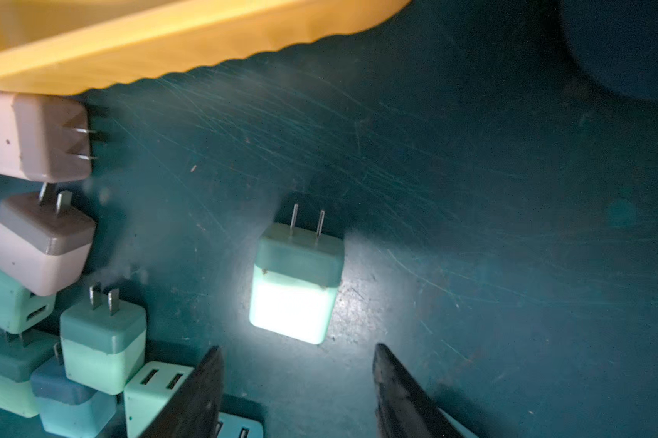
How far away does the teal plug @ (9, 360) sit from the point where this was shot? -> 170 mm
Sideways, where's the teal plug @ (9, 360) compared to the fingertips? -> Left by 190 mm
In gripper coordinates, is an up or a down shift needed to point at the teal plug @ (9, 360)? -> Down
